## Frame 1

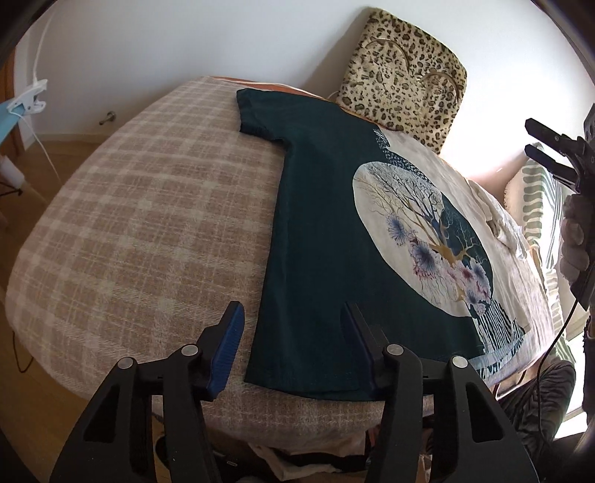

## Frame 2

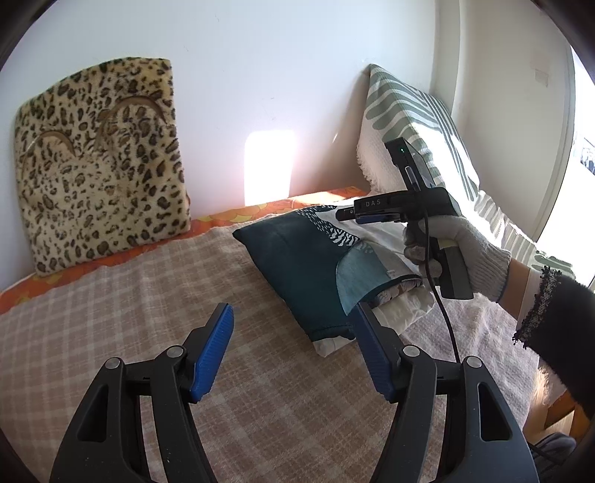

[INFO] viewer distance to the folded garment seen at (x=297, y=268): 24.3 cm
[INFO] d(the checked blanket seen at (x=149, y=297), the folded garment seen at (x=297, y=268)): 19.7 cm
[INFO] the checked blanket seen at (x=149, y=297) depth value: 25.0 cm
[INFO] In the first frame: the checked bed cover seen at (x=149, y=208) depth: 16.7 cm
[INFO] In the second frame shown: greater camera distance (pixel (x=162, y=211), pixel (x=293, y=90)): Pixel (x=293, y=90)
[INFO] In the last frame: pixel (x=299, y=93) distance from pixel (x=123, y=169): 44.6 cm
